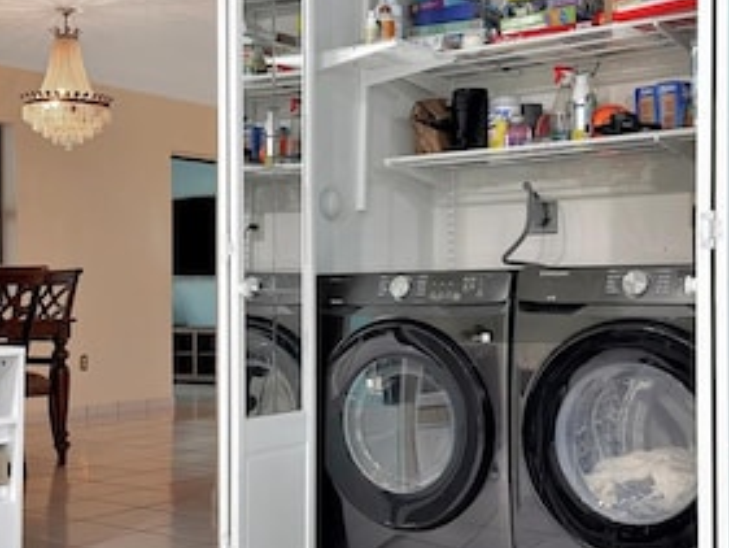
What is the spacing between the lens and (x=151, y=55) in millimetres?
7135

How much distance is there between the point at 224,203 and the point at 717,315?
1.33 meters

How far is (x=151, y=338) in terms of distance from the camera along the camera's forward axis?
850 cm

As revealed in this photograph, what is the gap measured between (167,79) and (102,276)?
1456 millimetres

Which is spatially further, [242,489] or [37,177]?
[37,177]

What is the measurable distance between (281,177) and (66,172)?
15.9 ft

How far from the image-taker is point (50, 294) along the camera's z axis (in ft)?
19.1

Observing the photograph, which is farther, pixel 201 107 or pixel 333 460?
pixel 201 107

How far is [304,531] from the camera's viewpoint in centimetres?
338

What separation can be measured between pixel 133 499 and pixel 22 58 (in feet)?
11.3

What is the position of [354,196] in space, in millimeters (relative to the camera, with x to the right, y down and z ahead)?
(-35, -245, 3666)

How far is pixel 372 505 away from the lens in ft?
11.0

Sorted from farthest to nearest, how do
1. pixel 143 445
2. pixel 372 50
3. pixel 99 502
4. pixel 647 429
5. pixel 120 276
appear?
pixel 120 276 → pixel 143 445 → pixel 99 502 → pixel 372 50 → pixel 647 429

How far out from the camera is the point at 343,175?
3.64 metres

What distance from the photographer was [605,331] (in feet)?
9.52

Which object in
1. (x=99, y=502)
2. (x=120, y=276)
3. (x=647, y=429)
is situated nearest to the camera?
(x=647, y=429)

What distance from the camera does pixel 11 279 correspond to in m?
5.73

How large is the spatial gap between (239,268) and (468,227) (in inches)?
41.0

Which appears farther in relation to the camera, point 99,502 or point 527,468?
point 99,502

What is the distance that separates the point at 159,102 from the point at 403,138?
5016 millimetres

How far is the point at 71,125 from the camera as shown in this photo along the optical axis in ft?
20.0

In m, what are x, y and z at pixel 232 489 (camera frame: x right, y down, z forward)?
(-0.36, 0.58, 3.10)

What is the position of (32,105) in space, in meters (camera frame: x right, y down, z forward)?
(-1.77, -0.90, 6.10)
